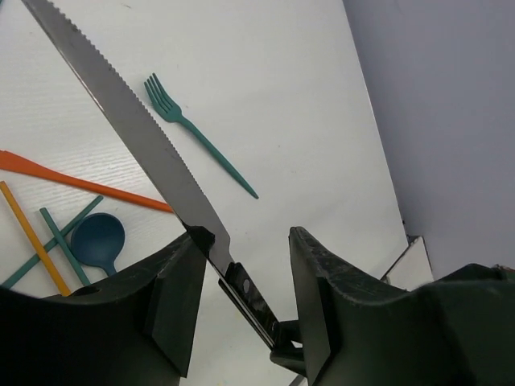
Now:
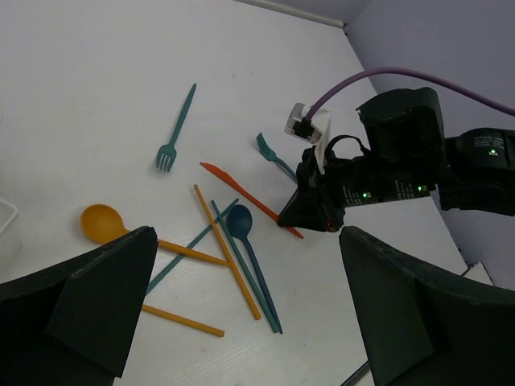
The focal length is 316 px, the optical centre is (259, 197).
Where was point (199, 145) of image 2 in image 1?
[21, 94]
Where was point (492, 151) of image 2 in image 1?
moved
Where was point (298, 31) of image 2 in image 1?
out of view
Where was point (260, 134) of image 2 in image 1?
[153, 76]
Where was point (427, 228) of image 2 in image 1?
[376, 204]
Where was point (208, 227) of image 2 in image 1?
[32, 257]
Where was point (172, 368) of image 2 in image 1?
out of view
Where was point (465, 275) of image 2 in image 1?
[404, 254]
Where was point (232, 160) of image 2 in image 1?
[94, 124]
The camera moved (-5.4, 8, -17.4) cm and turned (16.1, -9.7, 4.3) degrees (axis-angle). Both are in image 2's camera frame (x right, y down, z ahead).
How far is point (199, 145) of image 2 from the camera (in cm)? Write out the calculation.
In image 1: (21, 94)
Lens distortion: small
With the camera's turn undone = (21, 94) rotated by (-16.1, 9.7, -4.3) degrees = (100, 205)
Shift in x = 100 − 199 = -99 px
Pixels from centre = 100 − 259 = -159 px
Depth = (focal length × move right − pixels from centre × move ahead) ÷ shift = (316 × (-5.4) − (-159) × (-17.4)) ÷ (-99) = (-1706.4 − 2766.6) ÷ (-99) = -4473 ÷ (-99) = 45.2 cm
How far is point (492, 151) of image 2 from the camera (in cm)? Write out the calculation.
In image 1: it moved, so can't triangulate
Depth ≈ 30.0 cm
